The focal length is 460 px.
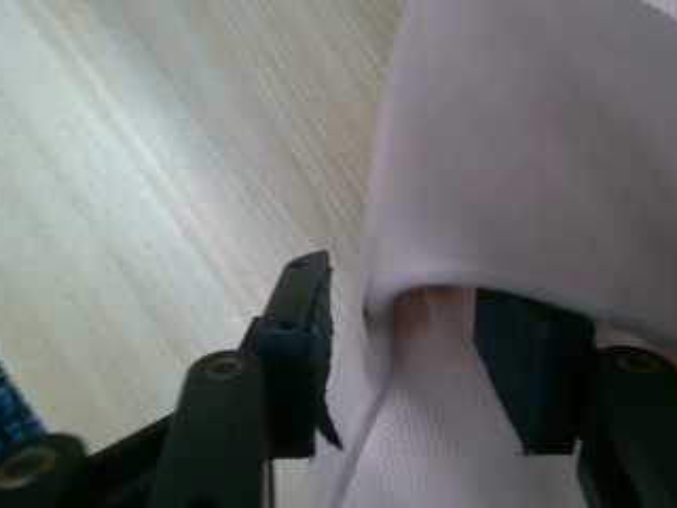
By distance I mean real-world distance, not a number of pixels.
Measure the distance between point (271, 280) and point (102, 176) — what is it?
0.071 meters

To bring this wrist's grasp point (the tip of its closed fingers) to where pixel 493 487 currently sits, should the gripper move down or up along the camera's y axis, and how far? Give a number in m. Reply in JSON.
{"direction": "down", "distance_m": 0.055}

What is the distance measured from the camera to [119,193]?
16.6cm

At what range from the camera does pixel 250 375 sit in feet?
0.227

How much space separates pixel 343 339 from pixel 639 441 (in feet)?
0.315

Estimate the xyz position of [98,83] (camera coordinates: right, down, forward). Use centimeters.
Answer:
(-8.4, -6.0, 16.7)

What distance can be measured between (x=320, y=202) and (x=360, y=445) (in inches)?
3.13

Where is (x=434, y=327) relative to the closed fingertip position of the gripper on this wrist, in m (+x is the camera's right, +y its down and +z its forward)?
(0.008, 0.012, 0.003)

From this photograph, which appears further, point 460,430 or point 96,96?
point 96,96

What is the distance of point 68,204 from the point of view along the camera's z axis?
16.8 centimetres

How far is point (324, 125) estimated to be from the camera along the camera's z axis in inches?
6.14

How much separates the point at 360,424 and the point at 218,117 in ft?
0.367

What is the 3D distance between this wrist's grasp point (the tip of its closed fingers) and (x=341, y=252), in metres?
0.047

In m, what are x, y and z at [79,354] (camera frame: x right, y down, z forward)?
(-0.091, 0.036, 0.168)

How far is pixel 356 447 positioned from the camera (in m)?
0.110

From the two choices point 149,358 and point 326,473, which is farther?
point 149,358

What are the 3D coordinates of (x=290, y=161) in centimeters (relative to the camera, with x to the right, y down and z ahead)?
(-1.6, -3.1, 15.7)

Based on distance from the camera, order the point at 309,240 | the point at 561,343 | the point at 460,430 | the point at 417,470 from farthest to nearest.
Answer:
the point at 309,240
the point at 417,470
the point at 460,430
the point at 561,343

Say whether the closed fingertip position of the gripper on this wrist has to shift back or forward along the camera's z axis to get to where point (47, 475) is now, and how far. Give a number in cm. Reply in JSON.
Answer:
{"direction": "back", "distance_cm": 5.6}

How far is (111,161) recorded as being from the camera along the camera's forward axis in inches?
6.53

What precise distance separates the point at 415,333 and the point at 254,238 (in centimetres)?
7.0

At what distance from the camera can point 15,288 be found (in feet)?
0.562

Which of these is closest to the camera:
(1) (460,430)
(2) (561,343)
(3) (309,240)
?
(2) (561,343)

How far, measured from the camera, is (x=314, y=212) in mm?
157

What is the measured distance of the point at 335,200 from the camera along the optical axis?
156 mm
